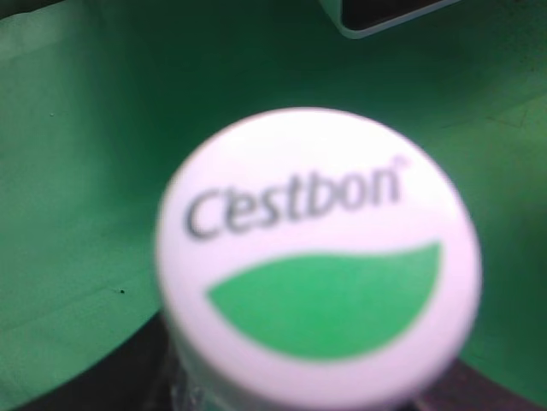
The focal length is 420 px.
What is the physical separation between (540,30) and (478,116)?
13.7cm

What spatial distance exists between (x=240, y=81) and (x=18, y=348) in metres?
0.335

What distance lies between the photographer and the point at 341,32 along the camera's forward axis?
48.4 cm

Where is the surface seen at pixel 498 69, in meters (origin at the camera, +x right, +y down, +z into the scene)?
(0.236, -0.127, 0.444)

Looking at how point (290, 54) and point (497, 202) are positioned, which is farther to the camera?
point (290, 54)

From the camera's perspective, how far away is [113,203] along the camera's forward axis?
0.422 m

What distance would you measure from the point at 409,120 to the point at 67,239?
36.0 cm

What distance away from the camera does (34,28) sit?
532 mm

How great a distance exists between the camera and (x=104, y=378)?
0.069 m

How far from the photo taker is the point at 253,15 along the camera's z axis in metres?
0.510

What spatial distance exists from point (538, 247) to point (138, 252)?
1.171 feet

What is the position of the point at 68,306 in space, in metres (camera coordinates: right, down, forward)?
(-0.185, 0.103, 0.383)

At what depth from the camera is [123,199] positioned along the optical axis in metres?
0.423

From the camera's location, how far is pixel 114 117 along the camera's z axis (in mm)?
466

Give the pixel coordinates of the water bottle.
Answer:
(318,258)

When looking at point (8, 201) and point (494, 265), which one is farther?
point (8, 201)

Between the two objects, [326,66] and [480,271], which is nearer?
[480,271]

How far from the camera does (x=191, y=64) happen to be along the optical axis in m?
0.488
